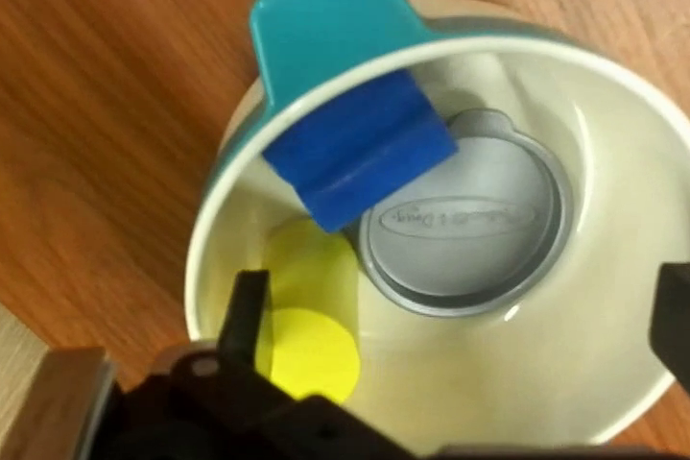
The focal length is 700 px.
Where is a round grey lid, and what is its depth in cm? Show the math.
Location: (464, 235)
Edges: (398, 304), (543, 147)
Apparent span = √((543 - 398)² + (304 - 147)²) = 214 px
Physical span ≈ 6.2 cm
Distance = focal length · physical span / apparent span = 700 · 6.2 / 214 = 20.3 cm
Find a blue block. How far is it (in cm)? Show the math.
Location: (370, 139)
Edges: (295, 191), (428, 102)
Apparent span = √((428 - 295)² + (191 - 102)²) = 160 px
Physical span ≈ 3.6 cm
Distance = focal length · physical span / apparent span = 700 · 3.6 / 160 = 15.8 cm
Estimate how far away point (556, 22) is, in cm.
19.8
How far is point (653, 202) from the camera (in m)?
0.182
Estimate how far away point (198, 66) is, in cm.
19.6
